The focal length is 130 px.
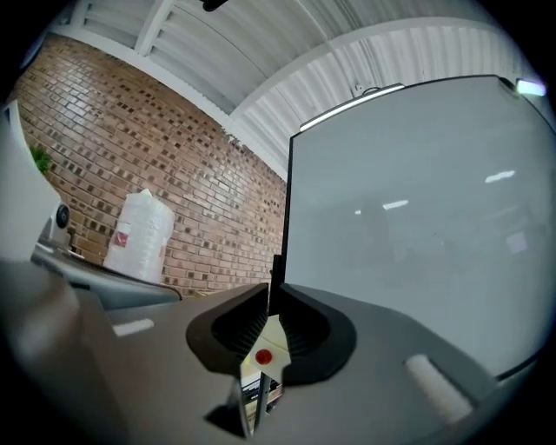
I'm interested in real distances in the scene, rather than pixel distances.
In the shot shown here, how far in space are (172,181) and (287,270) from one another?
3.219ft

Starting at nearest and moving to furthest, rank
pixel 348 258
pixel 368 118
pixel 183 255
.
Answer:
pixel 348 258 → pixel 368 118 → pixel 183 255

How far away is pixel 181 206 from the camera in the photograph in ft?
2.657

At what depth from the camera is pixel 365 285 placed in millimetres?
223

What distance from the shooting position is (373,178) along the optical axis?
0.279 meters

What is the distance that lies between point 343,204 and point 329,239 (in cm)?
9.7

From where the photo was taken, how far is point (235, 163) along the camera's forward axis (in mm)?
1270

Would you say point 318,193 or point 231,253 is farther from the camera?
point 231,253

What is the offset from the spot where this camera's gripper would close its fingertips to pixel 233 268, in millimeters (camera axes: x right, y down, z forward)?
(-370, 359, 952)

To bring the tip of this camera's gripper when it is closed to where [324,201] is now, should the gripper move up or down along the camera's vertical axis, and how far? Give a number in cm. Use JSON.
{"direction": "up", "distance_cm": 10.7}

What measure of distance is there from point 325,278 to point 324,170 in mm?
318

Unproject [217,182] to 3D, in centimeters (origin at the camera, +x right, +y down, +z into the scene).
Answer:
(-52.5, -32.9, 107.7)

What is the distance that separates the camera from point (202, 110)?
0.996 meters

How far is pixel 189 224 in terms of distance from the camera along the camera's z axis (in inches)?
33.21

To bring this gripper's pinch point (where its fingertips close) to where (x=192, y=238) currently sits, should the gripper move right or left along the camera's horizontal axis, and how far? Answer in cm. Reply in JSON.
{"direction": "left", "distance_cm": 60.2}

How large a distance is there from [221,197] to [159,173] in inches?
20.55

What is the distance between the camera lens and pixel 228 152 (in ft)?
3.992

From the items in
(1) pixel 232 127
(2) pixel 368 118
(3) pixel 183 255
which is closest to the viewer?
(2) pixel 368 118

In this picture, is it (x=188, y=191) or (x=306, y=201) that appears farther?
(x=188, y=191)

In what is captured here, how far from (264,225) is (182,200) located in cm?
86.1

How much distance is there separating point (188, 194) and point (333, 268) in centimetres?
102.9

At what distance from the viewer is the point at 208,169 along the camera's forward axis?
101.8 centimetres

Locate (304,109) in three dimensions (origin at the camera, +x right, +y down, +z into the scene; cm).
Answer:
(34.2, -138.4, 134.4)

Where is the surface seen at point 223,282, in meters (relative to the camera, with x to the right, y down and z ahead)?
(-0.433, 0.501, 0.963)

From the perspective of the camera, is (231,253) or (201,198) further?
(231,253)

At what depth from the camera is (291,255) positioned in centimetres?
36.9

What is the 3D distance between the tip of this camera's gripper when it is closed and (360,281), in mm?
232
